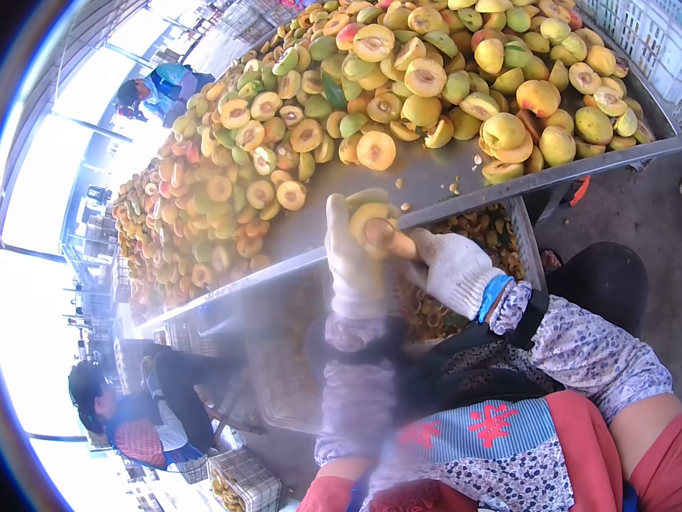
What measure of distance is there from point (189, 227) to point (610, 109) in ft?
2.81

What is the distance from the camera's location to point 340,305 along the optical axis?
0.919ft

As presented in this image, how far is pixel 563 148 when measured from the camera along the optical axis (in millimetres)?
221

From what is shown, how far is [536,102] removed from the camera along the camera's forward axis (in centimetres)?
23.1

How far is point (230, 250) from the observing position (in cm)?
56.4

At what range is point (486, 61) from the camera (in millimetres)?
254

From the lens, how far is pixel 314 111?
1.455ft

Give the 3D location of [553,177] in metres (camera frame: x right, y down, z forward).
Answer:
(0.260, -0.104, 0.238)

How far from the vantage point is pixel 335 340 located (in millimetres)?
282

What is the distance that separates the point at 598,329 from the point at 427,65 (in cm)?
39.8

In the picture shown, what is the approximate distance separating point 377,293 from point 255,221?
36.3 centimetres

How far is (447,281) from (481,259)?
0.05 meters

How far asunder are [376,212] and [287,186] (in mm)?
266

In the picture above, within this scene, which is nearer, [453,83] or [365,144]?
[453,83]

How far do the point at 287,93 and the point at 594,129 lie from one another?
0.50 m

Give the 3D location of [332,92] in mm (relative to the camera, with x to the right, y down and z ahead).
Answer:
(-28, -293, 407)

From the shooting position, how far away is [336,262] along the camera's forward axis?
0.27 meters

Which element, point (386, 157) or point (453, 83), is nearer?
point (453, 83)

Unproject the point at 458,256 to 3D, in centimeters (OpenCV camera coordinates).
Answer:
(12.4, 0.1, 25.9)

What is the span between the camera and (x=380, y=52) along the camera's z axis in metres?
0.31
